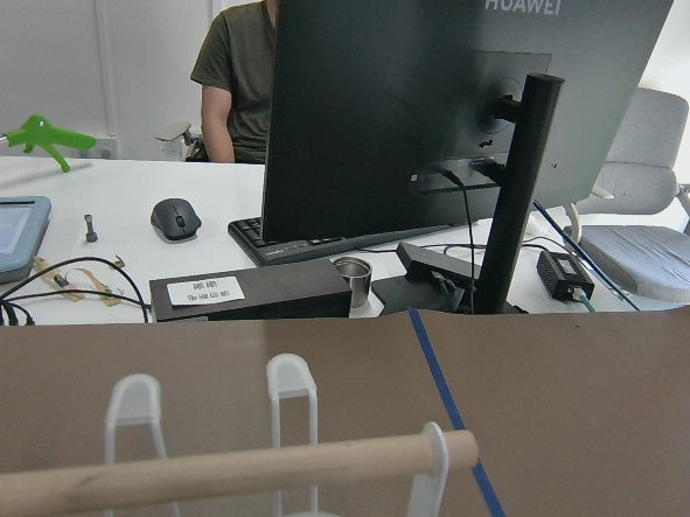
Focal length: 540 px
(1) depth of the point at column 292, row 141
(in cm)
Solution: Roughly 54 centimetres
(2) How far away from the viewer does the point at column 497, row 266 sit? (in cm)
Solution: Roughly 64 centimetres
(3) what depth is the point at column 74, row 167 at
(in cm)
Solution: Roughly 104 centimetres
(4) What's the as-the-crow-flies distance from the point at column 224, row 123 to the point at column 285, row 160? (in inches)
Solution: Roughly 44 inches
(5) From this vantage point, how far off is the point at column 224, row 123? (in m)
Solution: Roughly 1.58 metres
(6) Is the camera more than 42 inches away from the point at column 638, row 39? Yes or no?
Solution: No
